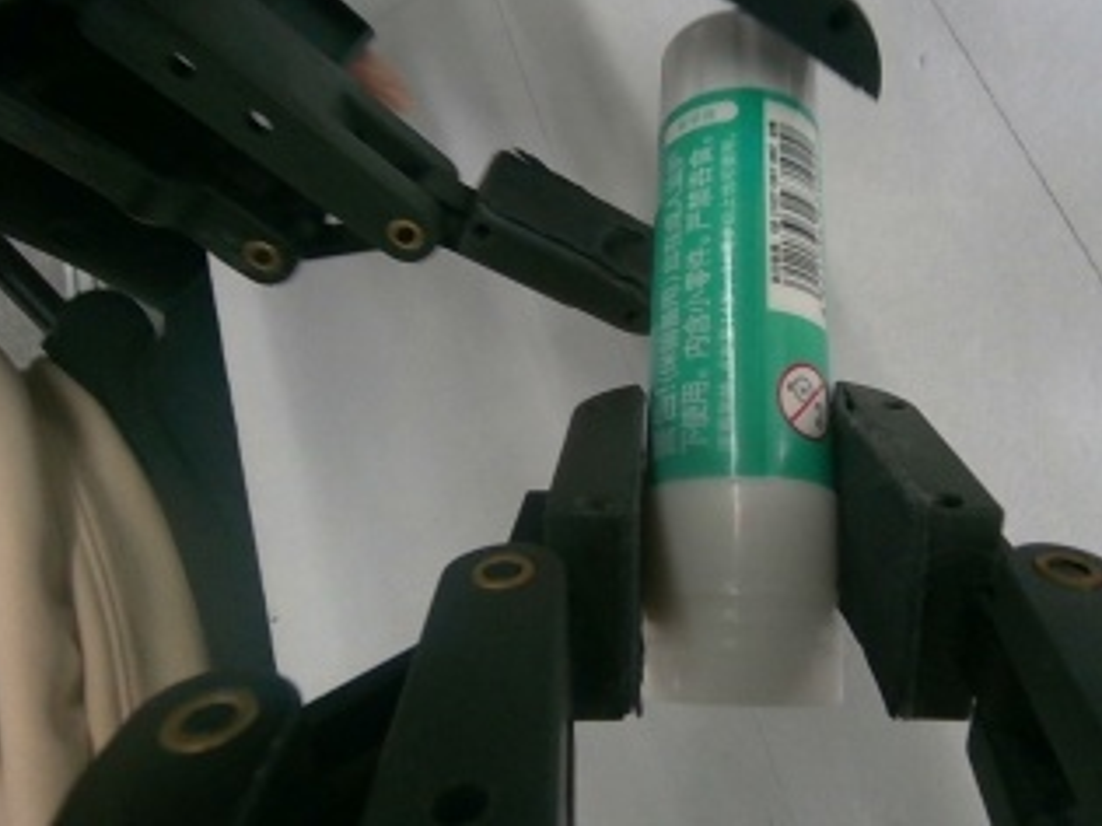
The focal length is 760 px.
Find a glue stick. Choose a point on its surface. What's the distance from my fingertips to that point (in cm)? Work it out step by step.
Where the fingertips would meet: at (729, 463), depth ≈ 11.2 cm
Glue stick: at (739, 537), depth ≈ 7.7 cm
Ahead = object depth − fingertip depth = 7.7 − 11.2 = -3.5 cm
Right of the fingertips ≈ -0.2 cm
Down from the fingertips ≈ 0.5 cm
Distance = √(ahead² + right² + down²) = √((-3.5)² + (-0.2)² + 0.5²) = 3.5 cm
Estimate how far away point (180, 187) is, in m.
0.094
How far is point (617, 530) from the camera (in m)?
0.069
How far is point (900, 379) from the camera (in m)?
0.148
